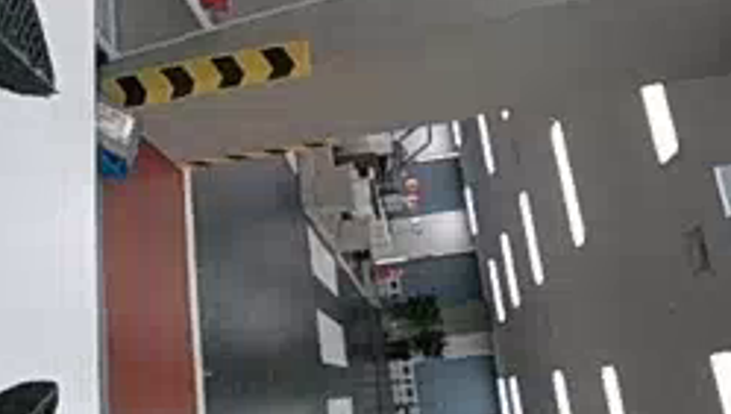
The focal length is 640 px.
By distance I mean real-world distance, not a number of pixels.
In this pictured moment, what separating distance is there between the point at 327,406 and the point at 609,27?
5.002 m

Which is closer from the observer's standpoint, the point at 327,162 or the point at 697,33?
the point at 697,33

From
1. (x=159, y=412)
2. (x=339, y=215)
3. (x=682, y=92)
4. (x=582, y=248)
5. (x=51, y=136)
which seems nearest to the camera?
(x=51, y=136)

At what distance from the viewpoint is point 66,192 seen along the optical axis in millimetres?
474

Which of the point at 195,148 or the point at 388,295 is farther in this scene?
the point at 388,295

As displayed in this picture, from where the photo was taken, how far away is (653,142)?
4459 mm

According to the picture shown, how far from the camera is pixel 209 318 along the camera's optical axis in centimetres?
339.0

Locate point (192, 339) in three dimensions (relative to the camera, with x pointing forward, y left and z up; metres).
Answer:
(3.063, 0.861, -0.654)

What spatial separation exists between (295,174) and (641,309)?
3.578m

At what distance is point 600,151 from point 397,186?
22.084 feet

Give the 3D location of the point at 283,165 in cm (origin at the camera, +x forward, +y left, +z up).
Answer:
(636.0, 83.8, 40.8)

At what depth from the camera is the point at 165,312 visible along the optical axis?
2.775 meters

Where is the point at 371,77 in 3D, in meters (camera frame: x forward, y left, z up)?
(2.501, -0.014, 0.497)

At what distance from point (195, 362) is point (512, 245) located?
8215 mm

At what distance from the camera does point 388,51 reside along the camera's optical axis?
2.334 metres

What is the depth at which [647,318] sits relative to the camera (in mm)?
5001

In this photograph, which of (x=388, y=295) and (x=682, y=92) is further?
(x=388, y=295)

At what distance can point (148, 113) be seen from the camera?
2.504 m

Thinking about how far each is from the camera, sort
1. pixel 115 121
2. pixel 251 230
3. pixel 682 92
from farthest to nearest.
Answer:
1. pixel 251 230
2. pixel 682 92
3. pixel 115 121

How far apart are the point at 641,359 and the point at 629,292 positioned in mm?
545

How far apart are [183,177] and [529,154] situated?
590.8 cm

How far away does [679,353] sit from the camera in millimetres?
4480

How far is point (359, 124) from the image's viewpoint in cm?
289.8
